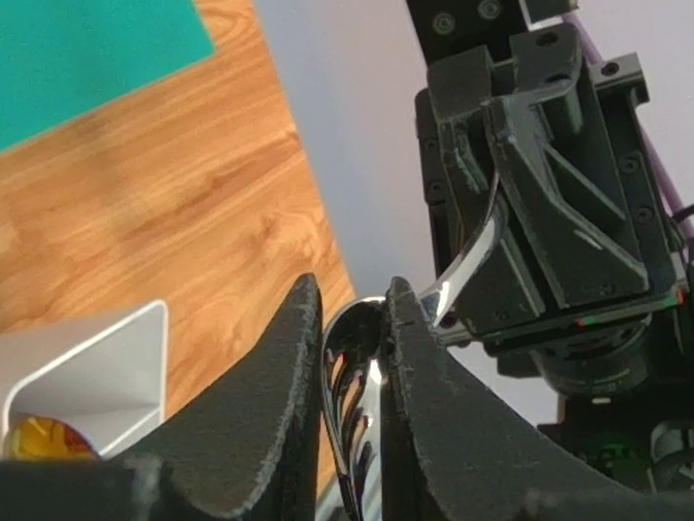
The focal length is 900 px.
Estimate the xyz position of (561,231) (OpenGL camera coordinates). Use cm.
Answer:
(5.3, 0.8, -22.5)

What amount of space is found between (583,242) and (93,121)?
40.8cm

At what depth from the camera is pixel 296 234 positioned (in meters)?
0.763

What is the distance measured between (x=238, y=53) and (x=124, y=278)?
9.80 inches

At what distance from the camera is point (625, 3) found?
69.6 cm

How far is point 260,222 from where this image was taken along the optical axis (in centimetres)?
71.5

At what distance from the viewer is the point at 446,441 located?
8.3 cm

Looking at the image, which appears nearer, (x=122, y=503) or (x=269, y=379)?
(x=122, y=503)

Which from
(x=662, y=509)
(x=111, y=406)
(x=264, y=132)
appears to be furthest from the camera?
(x=264, y=132)

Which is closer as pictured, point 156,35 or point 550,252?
point 550,252

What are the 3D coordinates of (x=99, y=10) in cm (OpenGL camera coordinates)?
(-15.2, 15.3, -54.2)

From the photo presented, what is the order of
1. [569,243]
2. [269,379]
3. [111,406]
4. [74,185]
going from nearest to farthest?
[269,379] → [569,243] → [111,406] → [74,185]

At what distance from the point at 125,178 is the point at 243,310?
145 mm

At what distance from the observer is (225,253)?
2.193 ft

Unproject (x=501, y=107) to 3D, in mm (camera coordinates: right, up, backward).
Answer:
(35, 35, -201)

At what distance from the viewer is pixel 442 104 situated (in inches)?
11.20

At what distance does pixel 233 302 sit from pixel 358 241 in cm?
22.3

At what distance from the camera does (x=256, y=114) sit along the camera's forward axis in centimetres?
73.9

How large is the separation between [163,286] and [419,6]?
0.321 m

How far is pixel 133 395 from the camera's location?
1.325 ft

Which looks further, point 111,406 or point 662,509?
point 111,406

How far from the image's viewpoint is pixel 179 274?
61.3 centimetres

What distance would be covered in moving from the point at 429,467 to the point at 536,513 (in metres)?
0.042
